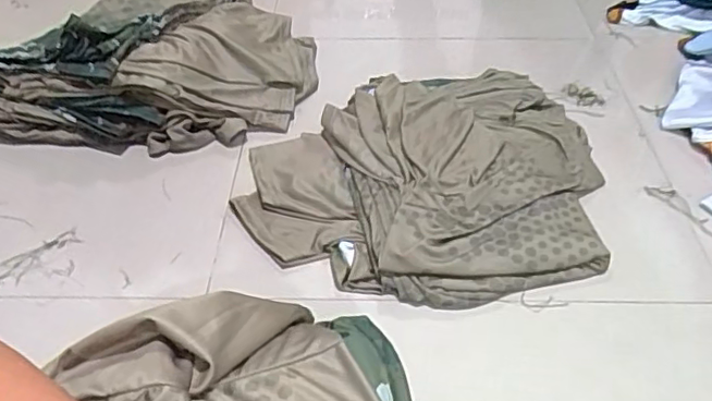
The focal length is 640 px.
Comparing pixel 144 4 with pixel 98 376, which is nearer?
pixel 98 376

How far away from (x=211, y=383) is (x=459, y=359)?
1.006ft

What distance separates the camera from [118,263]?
0.769m

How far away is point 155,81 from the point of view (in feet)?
2.900

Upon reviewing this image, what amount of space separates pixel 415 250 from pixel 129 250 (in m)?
0.354

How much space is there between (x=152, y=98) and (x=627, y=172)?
66.7 cm

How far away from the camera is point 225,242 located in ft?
2.586

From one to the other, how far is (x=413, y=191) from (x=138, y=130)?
0.404 metres

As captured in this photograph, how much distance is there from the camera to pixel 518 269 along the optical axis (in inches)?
29.06

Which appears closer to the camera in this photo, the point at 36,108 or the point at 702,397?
the point at 702,397

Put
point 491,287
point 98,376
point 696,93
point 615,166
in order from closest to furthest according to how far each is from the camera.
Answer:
point 98,376, point 491,287, point 615,166, point 696,93

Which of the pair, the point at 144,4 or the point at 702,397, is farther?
the point at 144,4

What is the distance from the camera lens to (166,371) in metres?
0.444

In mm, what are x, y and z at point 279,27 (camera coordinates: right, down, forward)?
(-126, -284, 1048)

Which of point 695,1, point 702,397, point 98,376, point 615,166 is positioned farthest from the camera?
point 695,1

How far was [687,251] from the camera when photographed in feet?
2.561

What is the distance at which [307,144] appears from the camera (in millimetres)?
904

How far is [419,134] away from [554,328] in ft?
1.020

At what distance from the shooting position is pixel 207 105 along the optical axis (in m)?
0.921

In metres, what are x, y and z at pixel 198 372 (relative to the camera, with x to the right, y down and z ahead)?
(-0.114, 0.124, 0.462)

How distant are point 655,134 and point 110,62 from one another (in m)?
0.789

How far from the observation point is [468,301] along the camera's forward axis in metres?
0.719

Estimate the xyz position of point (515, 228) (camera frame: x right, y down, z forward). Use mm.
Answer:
(191, 33, 763)
